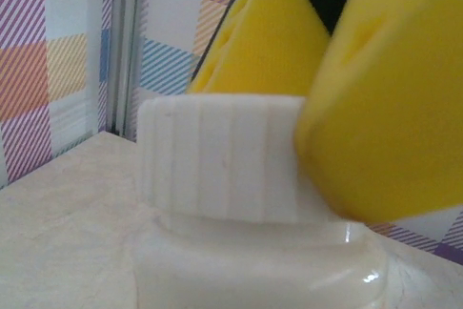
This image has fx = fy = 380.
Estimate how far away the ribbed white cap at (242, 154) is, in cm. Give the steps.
Real size: about 1.6 cm
Opposite edges: (241, 222), (243, 95)
Size in the image = sqrt((243 - 241)^2 + (222 - 95)^2) = 127 px
Distance = focal length * real size / size in the image = 380 * 1.6 / 127 = 4.8 cm
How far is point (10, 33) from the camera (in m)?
0.43
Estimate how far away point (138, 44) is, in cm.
64.8
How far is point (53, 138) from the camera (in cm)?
57.1
